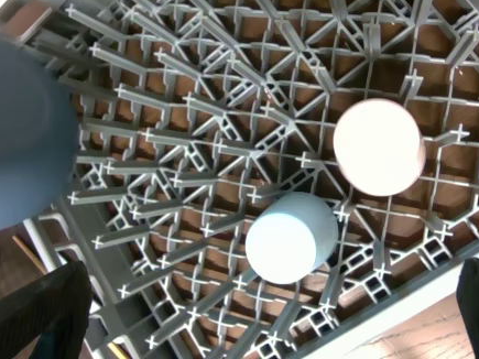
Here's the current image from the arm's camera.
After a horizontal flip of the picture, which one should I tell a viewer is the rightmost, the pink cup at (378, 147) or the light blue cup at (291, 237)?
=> the light blue cup
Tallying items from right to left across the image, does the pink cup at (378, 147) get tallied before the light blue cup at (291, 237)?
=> yes
